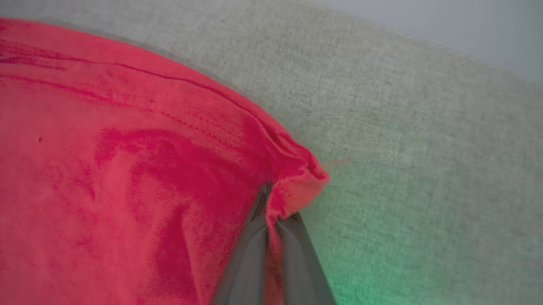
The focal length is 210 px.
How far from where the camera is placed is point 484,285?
10.0 cm

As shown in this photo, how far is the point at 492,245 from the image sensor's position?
0.10 m

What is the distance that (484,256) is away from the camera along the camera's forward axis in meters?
0.10
